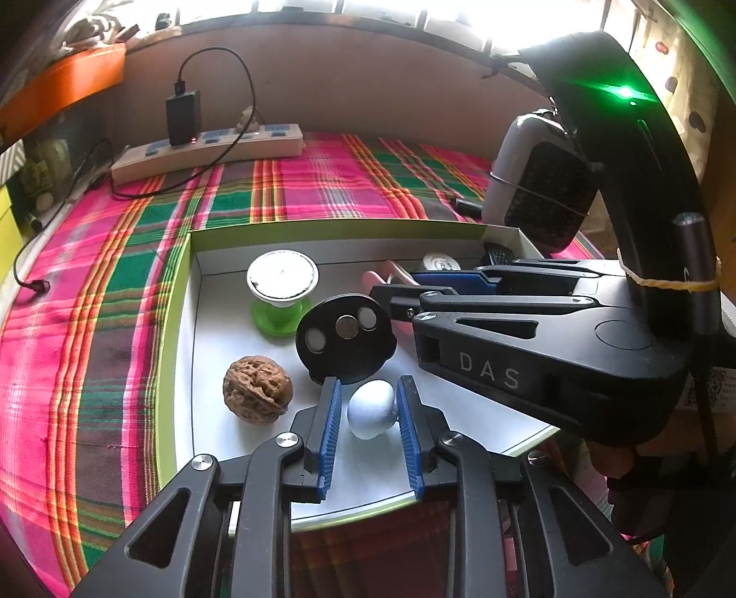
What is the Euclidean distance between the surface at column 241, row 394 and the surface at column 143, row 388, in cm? Around 6.6 cm
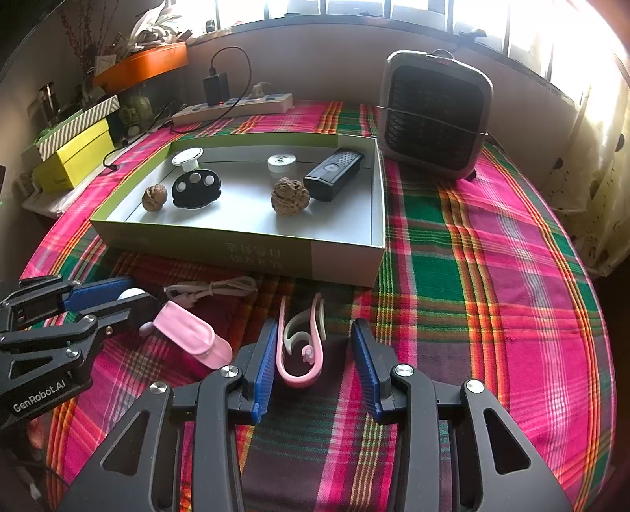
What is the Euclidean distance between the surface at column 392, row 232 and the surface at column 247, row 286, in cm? Around 11.1 cm
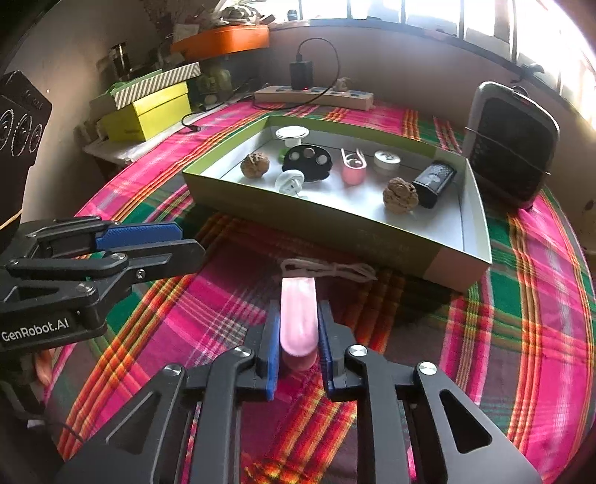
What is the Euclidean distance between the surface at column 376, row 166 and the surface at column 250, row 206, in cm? Around 13.1 cm
